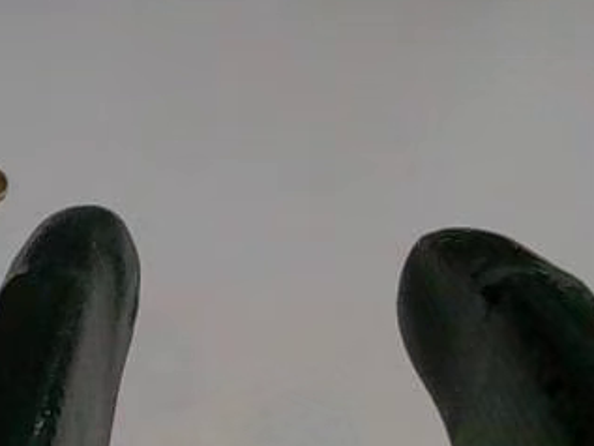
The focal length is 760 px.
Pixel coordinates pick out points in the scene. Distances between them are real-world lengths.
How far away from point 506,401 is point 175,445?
0.240ft

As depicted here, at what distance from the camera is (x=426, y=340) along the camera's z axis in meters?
0.098

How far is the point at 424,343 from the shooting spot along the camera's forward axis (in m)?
0.098

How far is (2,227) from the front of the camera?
0.558ft

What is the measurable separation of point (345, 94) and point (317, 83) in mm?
12

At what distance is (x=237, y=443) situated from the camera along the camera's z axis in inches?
5.39

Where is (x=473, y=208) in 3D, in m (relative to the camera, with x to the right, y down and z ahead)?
(0.053, -0.004, 0.236)

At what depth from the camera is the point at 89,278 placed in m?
0.077

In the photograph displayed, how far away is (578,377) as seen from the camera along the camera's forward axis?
0.070 metres

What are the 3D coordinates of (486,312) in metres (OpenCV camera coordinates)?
(0.020, 0.009, 0.082)

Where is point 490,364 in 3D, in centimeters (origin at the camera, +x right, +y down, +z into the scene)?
(2.0, 1.5, 8.1)

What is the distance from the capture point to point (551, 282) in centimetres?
8.2

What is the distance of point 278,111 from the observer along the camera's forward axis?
260 mm

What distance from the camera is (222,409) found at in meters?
0.142
